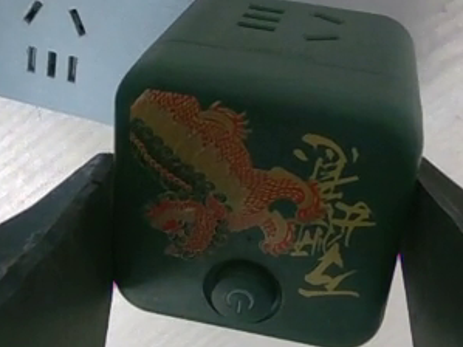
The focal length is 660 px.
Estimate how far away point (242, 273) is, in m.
0.12
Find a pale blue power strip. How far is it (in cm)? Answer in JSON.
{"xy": [19, 19], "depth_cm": 18.5}
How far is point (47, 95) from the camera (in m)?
0.19
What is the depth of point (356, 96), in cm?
11.3
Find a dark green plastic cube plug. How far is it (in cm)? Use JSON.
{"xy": [270, 112], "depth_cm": 11.2}
